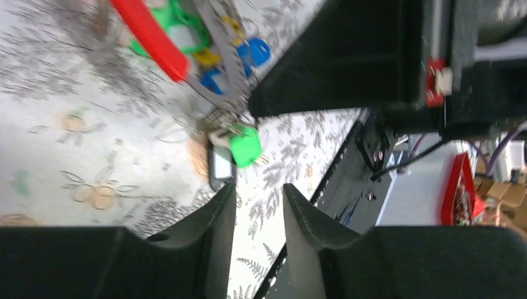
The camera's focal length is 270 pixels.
A person stands opposite the camera, facing it. Is 'reach left from the green tag near (246, 146)' the right advice for getting the red plastic grip near (163, 51)?
no
In this photo, which way should my eyes move to go from the red plastic grip near (163, 51) to the green tag near (246, 146), left or right?
right
